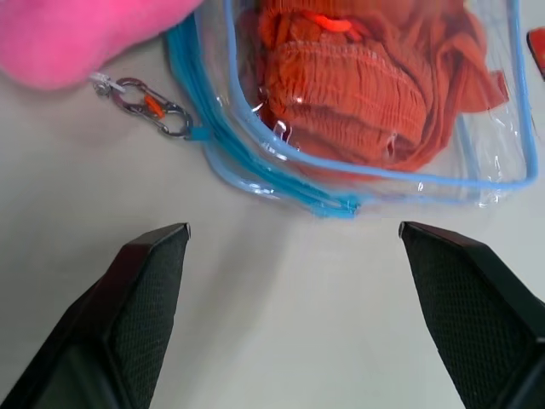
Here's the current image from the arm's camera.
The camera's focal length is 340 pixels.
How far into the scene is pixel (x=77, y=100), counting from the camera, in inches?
4.7 inches
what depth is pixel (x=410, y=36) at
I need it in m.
0.160 metres
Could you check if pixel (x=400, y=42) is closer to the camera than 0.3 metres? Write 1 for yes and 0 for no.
1
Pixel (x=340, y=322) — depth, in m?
0.150 metres
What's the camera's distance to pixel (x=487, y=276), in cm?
6.5 centimetres
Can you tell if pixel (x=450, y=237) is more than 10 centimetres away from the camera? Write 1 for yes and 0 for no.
0
